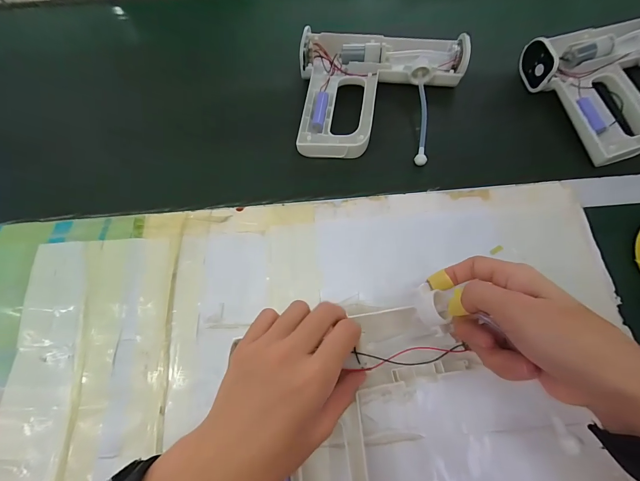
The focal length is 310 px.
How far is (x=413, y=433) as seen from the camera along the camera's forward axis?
26.6cm

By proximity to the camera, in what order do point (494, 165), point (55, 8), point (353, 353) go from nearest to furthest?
1. point (353, 353)
2. point (494, 165)
3. point (55, 8)

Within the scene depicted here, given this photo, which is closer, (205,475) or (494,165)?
(205,475)

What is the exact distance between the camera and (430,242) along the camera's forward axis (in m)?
0.328

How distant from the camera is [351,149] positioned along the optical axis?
37.4 centimetres

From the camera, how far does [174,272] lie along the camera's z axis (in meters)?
0.322

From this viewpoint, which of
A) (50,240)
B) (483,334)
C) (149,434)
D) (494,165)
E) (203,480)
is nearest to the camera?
(203,480)

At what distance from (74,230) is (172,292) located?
0.136m

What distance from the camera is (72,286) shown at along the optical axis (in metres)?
0.314

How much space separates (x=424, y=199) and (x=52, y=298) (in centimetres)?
39.7

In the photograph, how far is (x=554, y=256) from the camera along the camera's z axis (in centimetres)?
32.3

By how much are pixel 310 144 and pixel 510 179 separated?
0.837 feet

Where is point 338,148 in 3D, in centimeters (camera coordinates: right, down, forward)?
(2.3, -10.9, 37.3)

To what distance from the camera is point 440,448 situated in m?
0.266

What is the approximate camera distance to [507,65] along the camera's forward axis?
0.446 m

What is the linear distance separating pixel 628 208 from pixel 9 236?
2.151ft

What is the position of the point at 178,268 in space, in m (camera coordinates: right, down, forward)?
(-0.146, 0.029, 0.323)

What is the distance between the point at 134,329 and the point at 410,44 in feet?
1.567

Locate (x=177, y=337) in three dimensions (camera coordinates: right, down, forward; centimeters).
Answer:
(-13.7, 9.3, 30.0)

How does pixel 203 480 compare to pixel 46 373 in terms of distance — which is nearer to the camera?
pixel 203 480

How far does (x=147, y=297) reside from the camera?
311mm

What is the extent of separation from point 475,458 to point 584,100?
43.0cm
